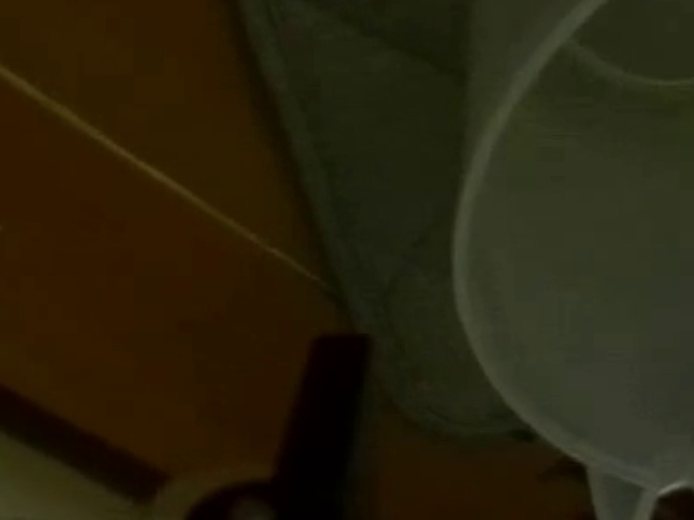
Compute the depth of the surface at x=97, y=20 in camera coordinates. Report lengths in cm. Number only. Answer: 32.8
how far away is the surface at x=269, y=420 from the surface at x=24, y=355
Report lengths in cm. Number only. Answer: 7.4
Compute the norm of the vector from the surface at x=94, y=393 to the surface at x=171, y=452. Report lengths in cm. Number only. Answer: 3.3
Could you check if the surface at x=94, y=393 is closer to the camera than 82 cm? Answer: yes
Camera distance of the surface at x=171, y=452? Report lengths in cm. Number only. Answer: 41.2
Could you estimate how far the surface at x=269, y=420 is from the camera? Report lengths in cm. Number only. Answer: 40.6
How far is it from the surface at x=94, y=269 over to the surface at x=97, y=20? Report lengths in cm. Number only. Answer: 7.5
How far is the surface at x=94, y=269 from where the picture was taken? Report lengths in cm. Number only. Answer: 37.0
